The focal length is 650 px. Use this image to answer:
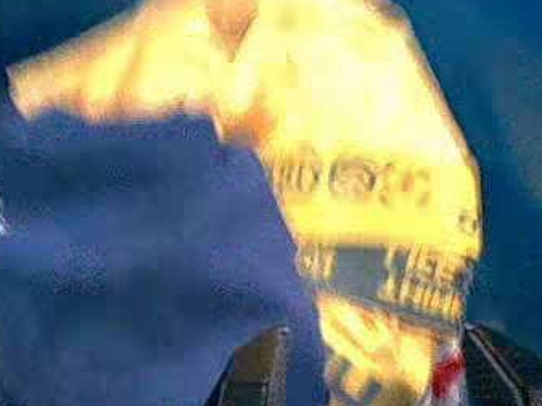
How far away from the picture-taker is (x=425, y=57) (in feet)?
0.686

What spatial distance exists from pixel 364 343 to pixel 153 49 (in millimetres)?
110

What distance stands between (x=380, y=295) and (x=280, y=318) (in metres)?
0.046

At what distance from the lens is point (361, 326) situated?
0.168 metres

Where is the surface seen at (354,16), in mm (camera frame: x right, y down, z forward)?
(27, -58, 210)

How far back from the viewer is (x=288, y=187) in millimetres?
193

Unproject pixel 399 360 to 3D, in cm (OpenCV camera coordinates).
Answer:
(3.4, 4.1, 16.6)

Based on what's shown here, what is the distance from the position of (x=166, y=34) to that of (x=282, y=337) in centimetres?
13.8

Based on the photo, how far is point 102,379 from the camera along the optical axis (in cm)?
13.6

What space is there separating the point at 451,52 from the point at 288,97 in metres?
0.052

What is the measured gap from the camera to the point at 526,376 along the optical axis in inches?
3.45

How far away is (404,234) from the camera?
0.188 metres

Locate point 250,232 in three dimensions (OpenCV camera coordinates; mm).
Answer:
(-5, 8, 159)

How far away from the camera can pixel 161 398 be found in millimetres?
129

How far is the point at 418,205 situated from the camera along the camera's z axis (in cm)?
19.0

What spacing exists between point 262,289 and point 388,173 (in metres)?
0.063

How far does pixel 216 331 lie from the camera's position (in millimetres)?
140

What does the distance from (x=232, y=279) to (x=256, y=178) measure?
36mm
